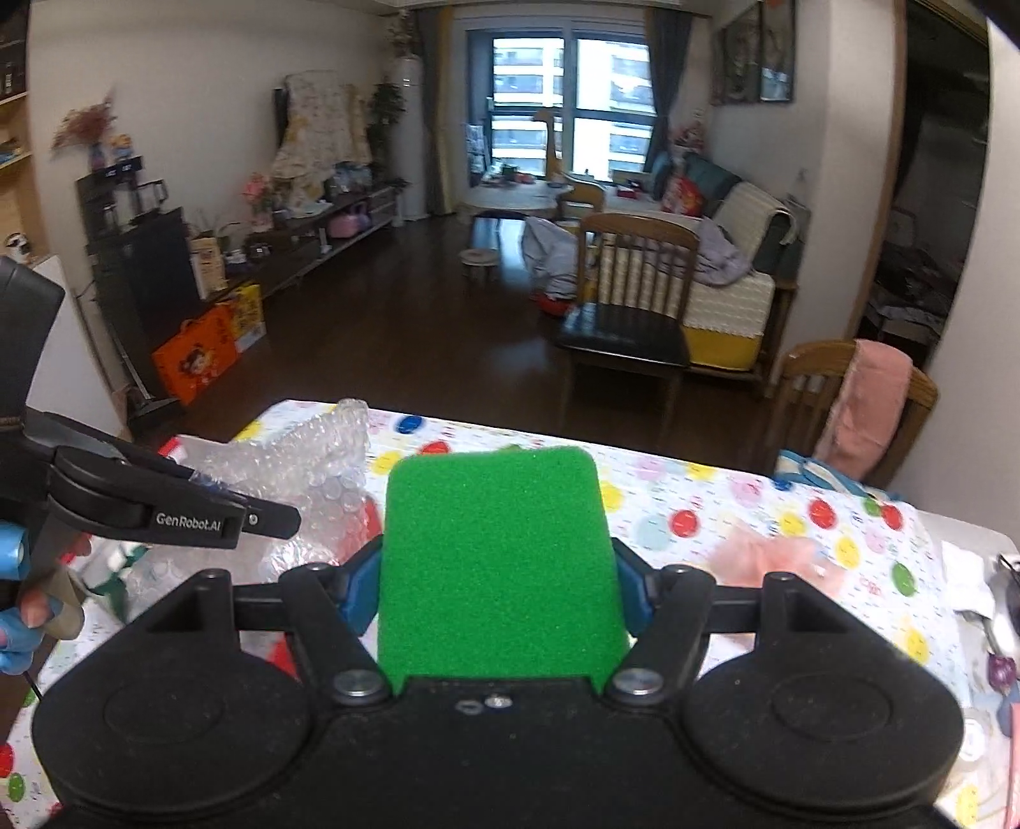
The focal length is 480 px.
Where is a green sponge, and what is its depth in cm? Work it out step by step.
Location: (501, 562)
Opposite edges: (381, 569), (616, 567)
Size in pixels = √((616 − 381)² + (569 − 567)²) = 235 px
Real size ≈ 6.2 cm
Depth = focal length × real size / size in pixels = 480 × 6.2 / 235 = 12.7 cm
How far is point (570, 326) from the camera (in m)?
1.549
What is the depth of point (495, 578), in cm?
11.8
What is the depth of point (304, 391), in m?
2.029
